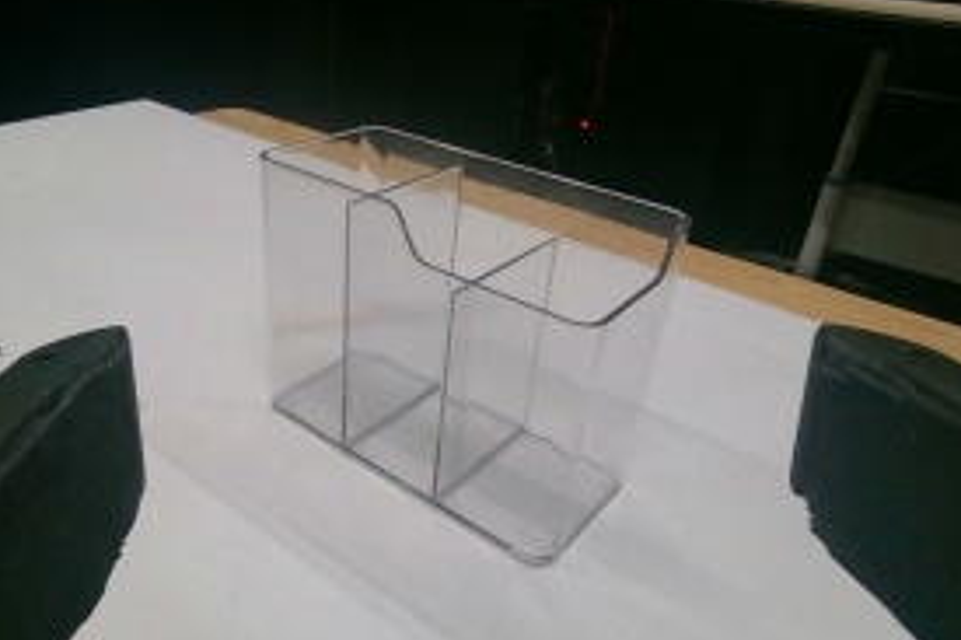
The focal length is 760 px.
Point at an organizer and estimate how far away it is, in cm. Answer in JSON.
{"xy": [508, 407], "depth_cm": 21.7}
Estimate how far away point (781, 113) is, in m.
1.866
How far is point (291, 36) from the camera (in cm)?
147.6
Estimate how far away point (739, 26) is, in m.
1.000
